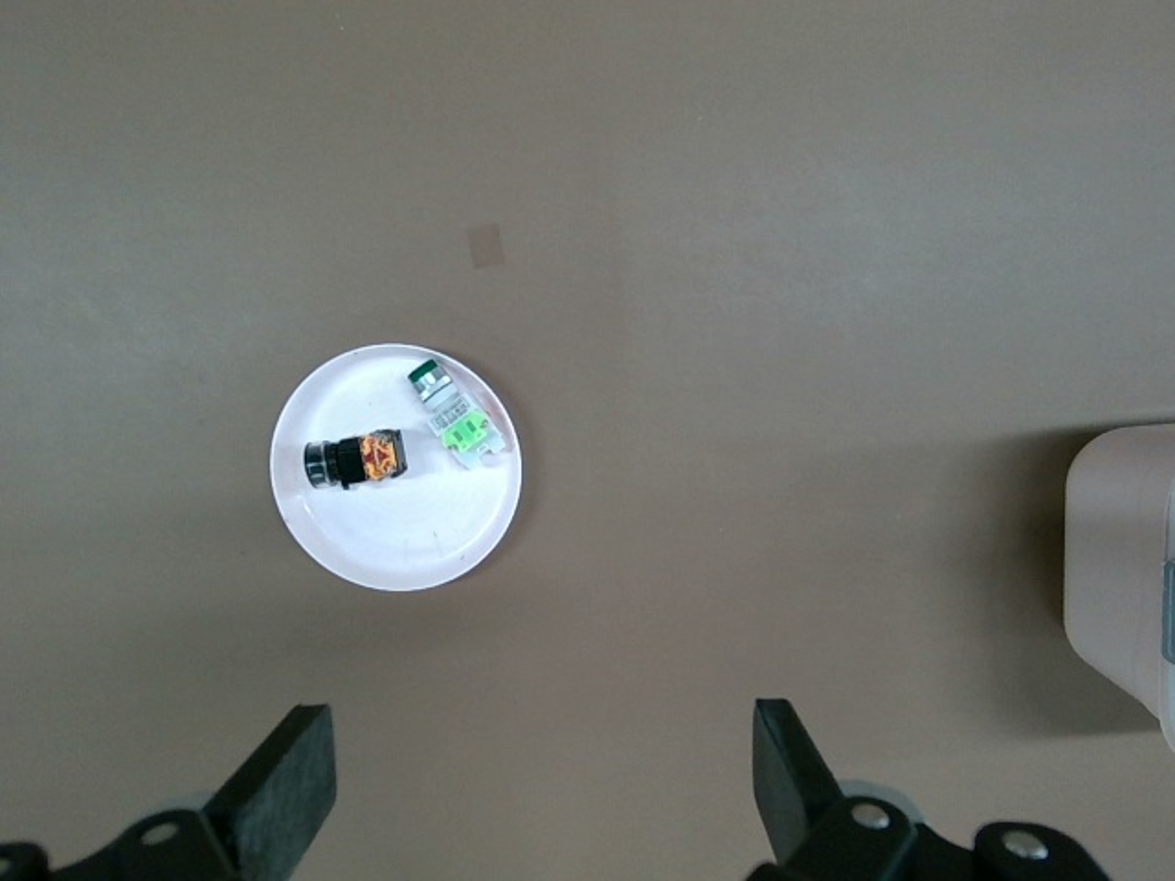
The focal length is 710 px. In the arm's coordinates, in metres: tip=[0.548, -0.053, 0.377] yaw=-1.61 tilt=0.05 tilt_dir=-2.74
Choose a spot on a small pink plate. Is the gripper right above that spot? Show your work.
Small pink plate: at (395, 540)
Where the gripper would land: (569, 464)
Offset right in the image ≈ -0.135 m
Offset up in the image ≈ -0.057 m
Image right, in the arm's axes = (cos(yaw), sin(yaw)) = (cos(-1.61), sin(-1.61)) = (-0.039, -0.999)
Image up, in the arm's axes = (-sin(yaw), cos(yaw)) = (0.999, -0.039)
Move = offset right · image right + offset up · image up = -0.135 · (-0.039, -0.999) + (-0.057) · (0.999, -0.039) = (-0.052, 0.137) m
Target = tip + move = (0.548, -0.053) + (-0.052, 0.137) = (0.496, 0.084) m
Length of the move = √((-0.052)² + 0.137²) = 0.147 m
Lined up (within 0.02 m)? 0.147 ≥ 0.02, so no
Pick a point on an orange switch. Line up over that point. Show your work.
Orange switch: at (357, 457)
Where the gripper would land: (569, 464)
Offset right in the image ≈ -0.153 m
Offset up in the image ≈ 0.012 m
Image right, in the arm's axes = (cos(yaw), sin(yaw)) = (cos(-1.61), sin(-1.61)) = (-0.039, -0.999)
Image up, in the arm's axes = (-sin(yaw), cos(yaw)) = (0.999, -0.039)
Move = offset right · image right + offset up · image up = -0.153 · (-0.039, -0.999) + 0.012 · (0.999, -0.039) = (0.018, 0.152) m
Target = tip + move = (0.548, -0.053) + (0.018, 0.152) = (0.566, 0.099) m
Length of the move = √(0.018² + 0.152²) = 0.153 m
Lined up before the move (within 0.02 m)? 0.153 ≥ 0.02, so no
